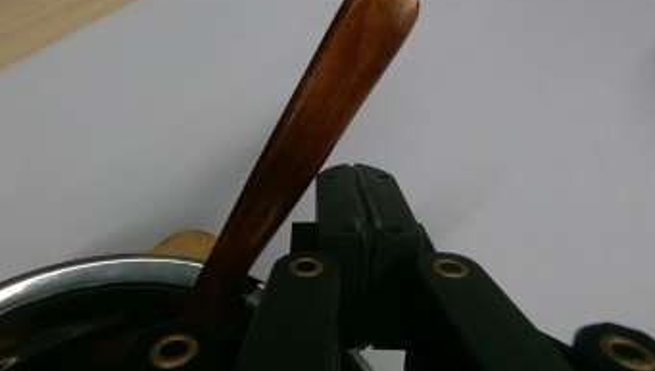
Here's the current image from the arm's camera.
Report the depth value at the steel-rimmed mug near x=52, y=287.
That's 3.1 inches.
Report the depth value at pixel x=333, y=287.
That's 2.6 inches.
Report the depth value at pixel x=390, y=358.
That's 5.1 inches.
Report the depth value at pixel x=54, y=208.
That's 6.0 inches.
